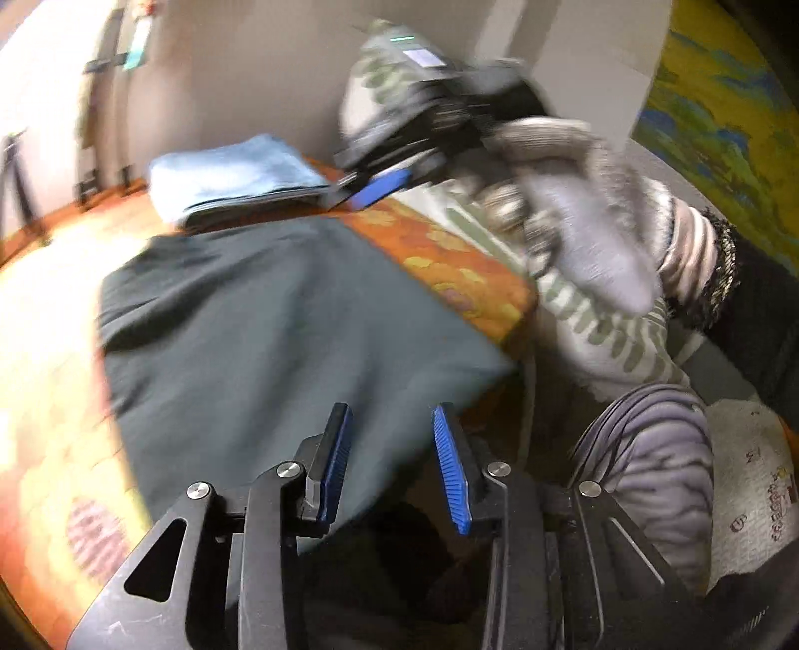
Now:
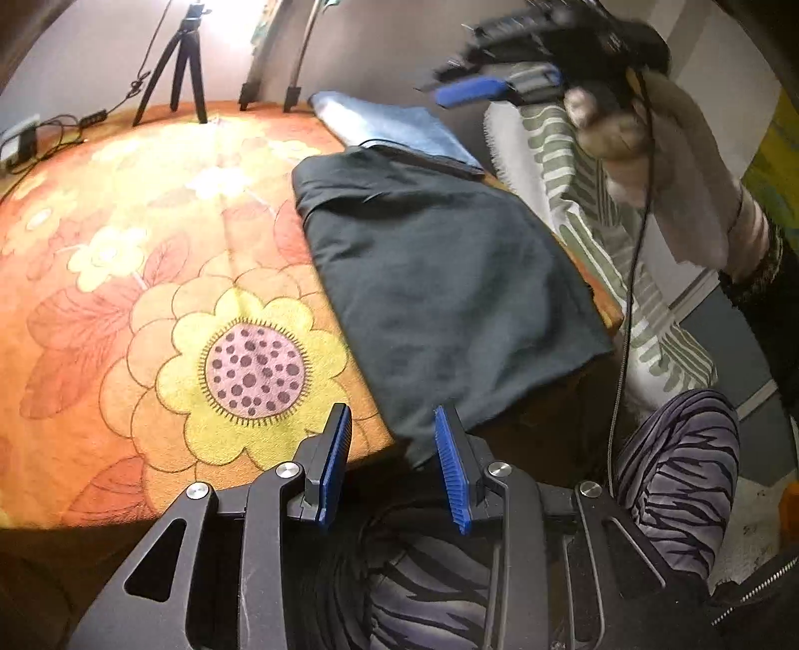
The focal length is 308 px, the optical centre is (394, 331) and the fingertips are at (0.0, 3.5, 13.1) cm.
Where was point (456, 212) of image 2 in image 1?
[247, 282]
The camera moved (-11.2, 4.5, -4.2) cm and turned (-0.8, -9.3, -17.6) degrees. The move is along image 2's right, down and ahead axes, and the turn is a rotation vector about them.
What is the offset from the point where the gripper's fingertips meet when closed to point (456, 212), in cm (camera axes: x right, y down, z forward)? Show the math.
Match in image 1: (247, 282)
Lens distortion: too large to triangulate
Estimated depth ≈ 26.1 cm
Right of the camera ≈ 5.6 cm
Down from the camera ≈ -10.8 cm
Offset = (right, down, depth) − fingertips = (5.6, -10.8, 26.1) − (0.0, 3.5, 13.1) = (5.6, -14.3, 13.0) cm
Is that point where the fingertips would close? no
